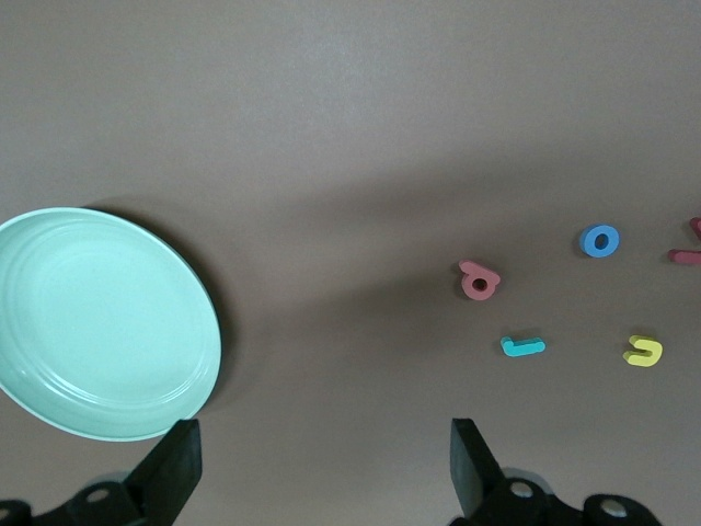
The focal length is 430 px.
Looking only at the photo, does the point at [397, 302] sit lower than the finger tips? no
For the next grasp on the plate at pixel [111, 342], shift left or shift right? left
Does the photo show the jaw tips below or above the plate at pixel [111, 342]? below
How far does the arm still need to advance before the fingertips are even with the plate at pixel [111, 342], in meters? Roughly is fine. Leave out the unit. 0.18
